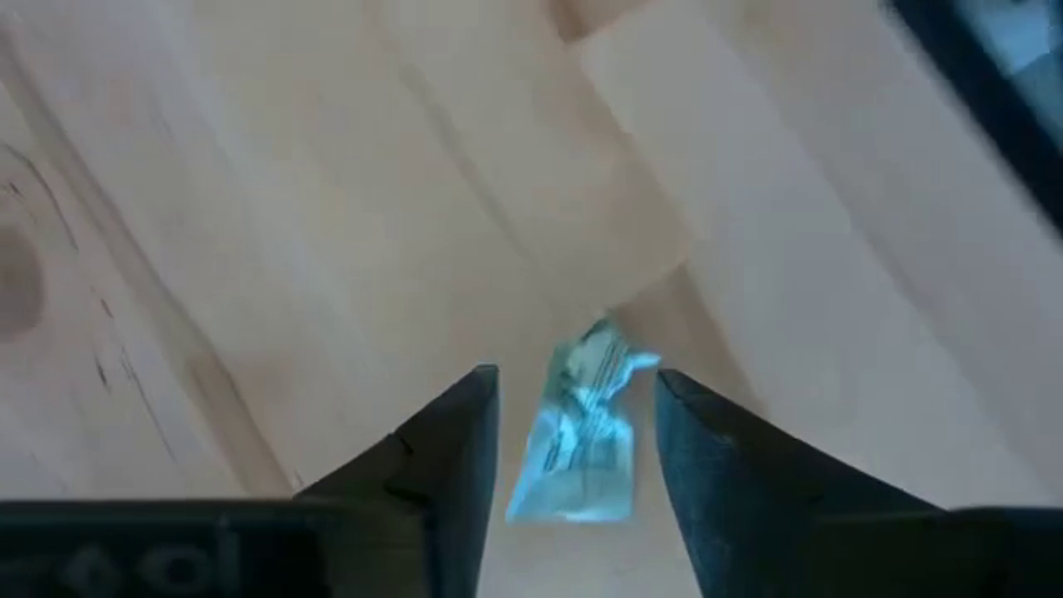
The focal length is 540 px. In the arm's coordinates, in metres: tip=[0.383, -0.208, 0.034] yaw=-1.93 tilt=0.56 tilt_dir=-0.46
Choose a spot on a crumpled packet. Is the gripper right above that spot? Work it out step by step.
Crumpled packet: pixel (580, 436)
Where the gripper would land: (568, 402)
Gap right in the image ≈ 0.003 m
Gap up in the image ≈ -0.008 m
Image right, in the arm's axes = (cos(yaw), sin(yaw)) = (cos(-1.93), sin(-1.93)) = (-0.352, -0.936)
Image up, in the arm's axes = (-sin(yaw), cos(yaw)) = (0.936, -0.352)
Move = gap right * image right + gap up * image up = 0.003 * (-0.352, -0.936) + (-0.008) * (0.936, -0.352) = (-0.009, 0.000) m
Target = tip + move = (0.383, -0.208) + (-0.009, 0.000) = (0.374, -0.208) m
Length of the move = sqrt((-0.009)^2 + 0.000^2) = 0.009 m
Lined up (within 0.02 m)? 0.009 < 0.02, so yes
